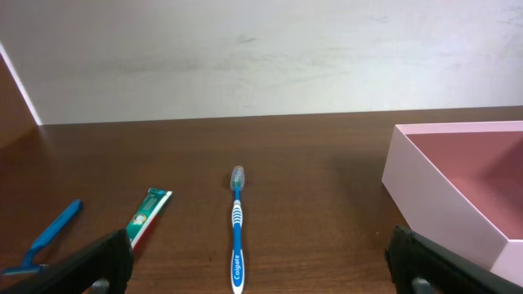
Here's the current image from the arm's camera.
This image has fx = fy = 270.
Q1. In a Ken Burns effect going from the toothpaste tube at <147, 214> to the blue toothbrush at <237, 231>, does the view drift right or left?
A1. right

Q2. If every pixel's y is replaced by the image height minus y, which side of the blue razor at <47, 238> does the toothpaste tube at <147, 214> land on, left or right?
A2. right

Q3. If you faced the camera, which of your ears, right or left, would be farther from the blue razor at <47, 238>?
A3. left

